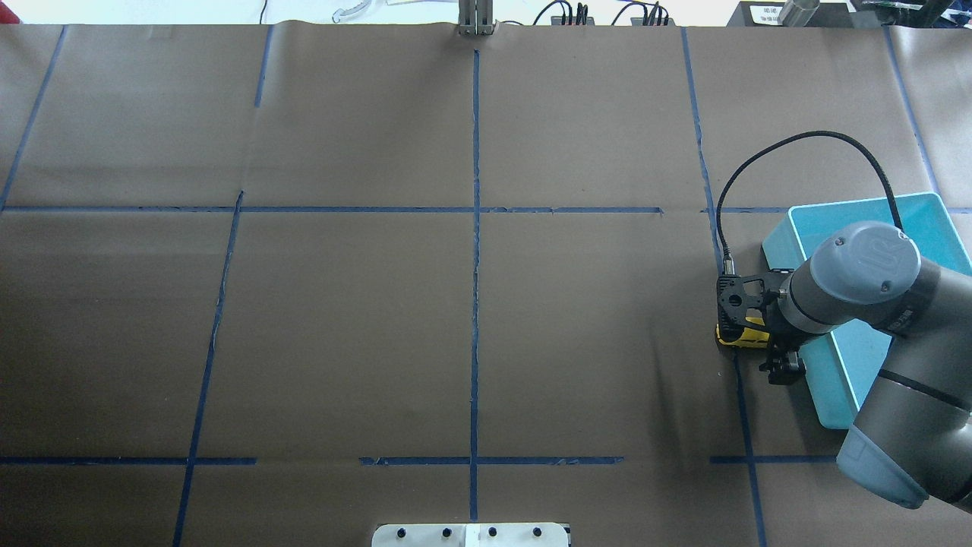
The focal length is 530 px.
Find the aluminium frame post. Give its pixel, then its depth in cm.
(474, 17), 99.0 cm
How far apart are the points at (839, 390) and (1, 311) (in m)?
1.241
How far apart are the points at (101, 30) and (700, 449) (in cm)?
131.3
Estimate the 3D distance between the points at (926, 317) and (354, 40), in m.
0.983
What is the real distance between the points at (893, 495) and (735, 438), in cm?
29.0
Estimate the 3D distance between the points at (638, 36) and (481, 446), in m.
0.815
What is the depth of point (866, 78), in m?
0.992
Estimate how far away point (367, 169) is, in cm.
92.8
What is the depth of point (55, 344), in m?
0.809
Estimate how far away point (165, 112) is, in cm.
96.8
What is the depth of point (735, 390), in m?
0.794
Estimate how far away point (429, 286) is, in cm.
85.0
